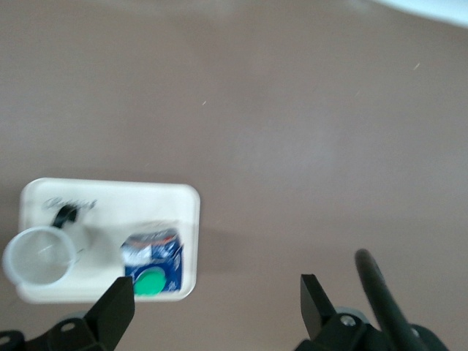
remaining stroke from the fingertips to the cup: 29.2 cm
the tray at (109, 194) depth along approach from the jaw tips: 35.7 cm
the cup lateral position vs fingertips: left: 31.0 cm
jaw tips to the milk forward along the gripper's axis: 16.8 cm
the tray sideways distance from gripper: left: 21.8 cm
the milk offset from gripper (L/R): left: 8.6 cm
